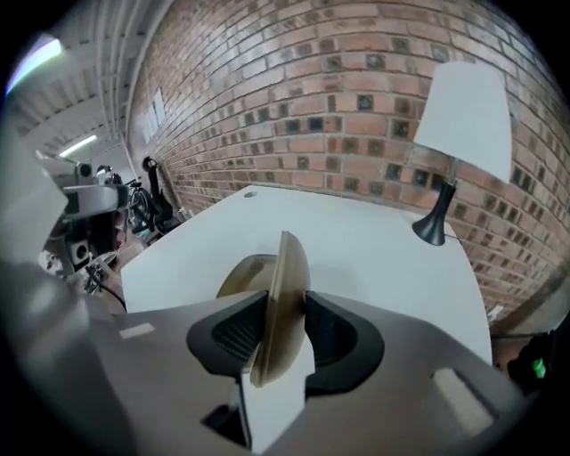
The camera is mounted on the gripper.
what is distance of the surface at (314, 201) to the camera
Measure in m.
about 0.431 metres
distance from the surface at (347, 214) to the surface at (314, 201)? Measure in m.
about 0.116 metres
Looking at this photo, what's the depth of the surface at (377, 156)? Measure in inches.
about 12.1 inches
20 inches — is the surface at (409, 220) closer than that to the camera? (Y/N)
Y
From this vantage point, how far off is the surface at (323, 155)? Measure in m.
about 0.387 metres
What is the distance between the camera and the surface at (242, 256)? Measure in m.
about 0.264 metres
